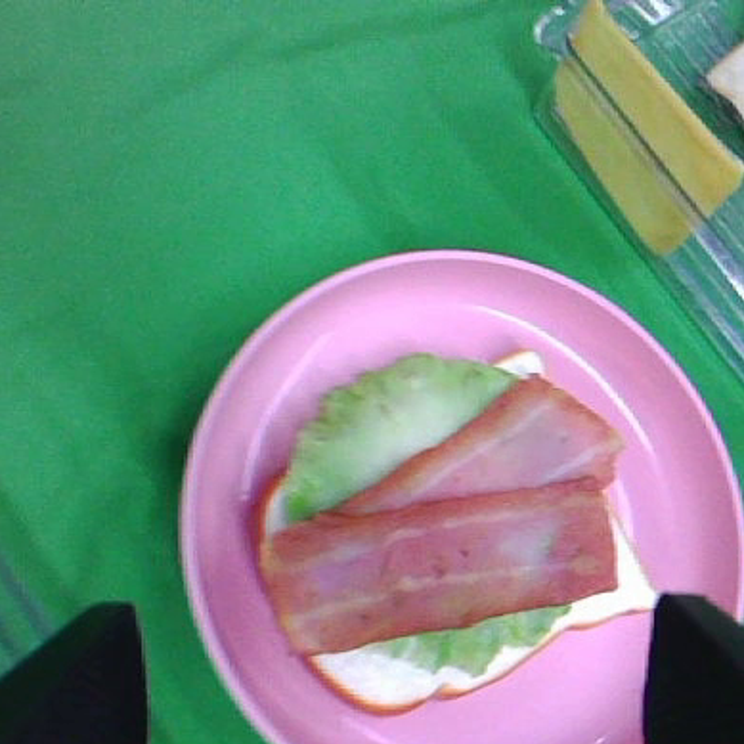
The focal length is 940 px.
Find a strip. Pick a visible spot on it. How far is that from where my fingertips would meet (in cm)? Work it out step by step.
Where the fingertips would meet: at (391, 664), depth: about 12.1 cm
Strip: at (454, 563), depth: about 33.1 cm
Ahead = object depth - fingertip depth = 33.1 - 12.1 = 21.0 cm
Right of the fingertips: about 2.2 cm
Down from the fingertips: about 2.0 cm
Straight-line distance = sqrt(ahead^2 + right^2 + down^2) = sqrt(21.0^2 + 2.2^2 + 2.0^2) = 21.2 cm
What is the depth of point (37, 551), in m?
0.331
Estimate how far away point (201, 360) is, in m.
0.360
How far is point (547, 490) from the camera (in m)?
0.345
